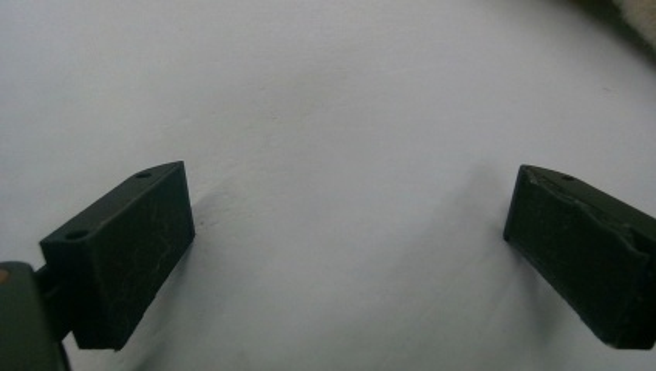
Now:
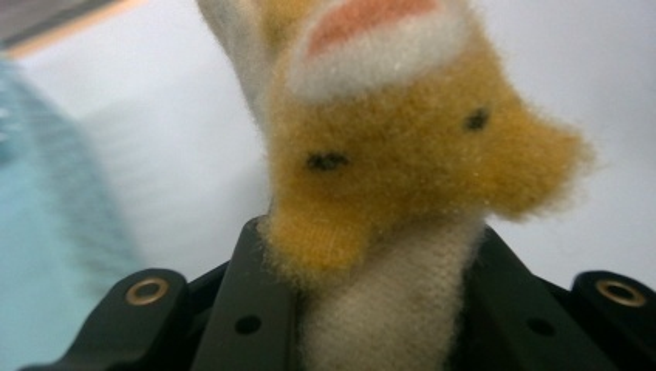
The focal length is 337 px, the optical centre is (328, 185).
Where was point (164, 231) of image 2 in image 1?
out of view
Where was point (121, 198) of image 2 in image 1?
out of view
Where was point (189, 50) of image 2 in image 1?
out of view
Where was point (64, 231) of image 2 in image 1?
out of view
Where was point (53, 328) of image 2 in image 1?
out of view
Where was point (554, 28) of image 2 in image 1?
out of view
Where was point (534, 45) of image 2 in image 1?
out of view
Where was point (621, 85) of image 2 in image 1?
out of view
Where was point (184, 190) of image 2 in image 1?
out of view
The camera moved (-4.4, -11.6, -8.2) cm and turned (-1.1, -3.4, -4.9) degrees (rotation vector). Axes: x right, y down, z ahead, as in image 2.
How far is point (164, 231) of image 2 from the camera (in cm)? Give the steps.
In image 1: out of view, so can't triangulate
Depth by eye ≈ 22.3 cm
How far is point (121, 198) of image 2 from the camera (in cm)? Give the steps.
In image 1: out of view, so can't triangulate
Depth by eye ≈ 23.2 cm
